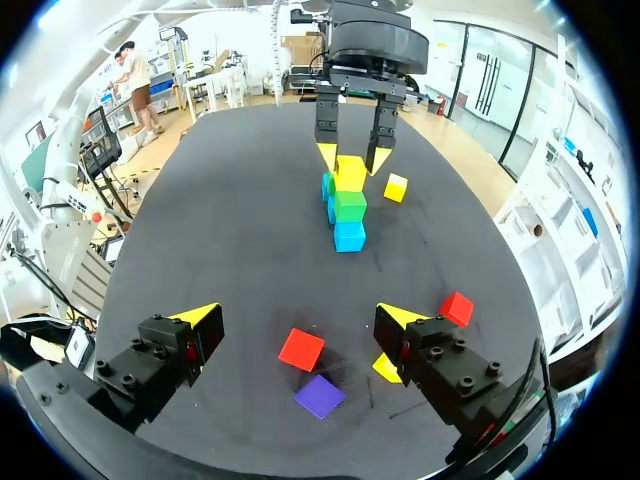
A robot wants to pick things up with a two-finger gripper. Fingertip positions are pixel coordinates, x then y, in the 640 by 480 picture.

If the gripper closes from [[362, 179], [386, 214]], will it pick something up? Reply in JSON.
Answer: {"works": false, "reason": "misses"}

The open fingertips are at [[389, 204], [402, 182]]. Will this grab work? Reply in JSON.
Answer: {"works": true}

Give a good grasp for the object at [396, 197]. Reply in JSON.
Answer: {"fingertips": [[379, 186], [408, 197]]}

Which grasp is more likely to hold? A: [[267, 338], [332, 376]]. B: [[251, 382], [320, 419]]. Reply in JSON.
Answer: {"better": "A", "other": "misses"}

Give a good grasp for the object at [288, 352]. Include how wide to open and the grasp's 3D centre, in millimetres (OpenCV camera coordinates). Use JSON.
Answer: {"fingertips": [[276, 341], [327, 362]], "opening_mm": 52, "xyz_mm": [-4, 111, 174]}

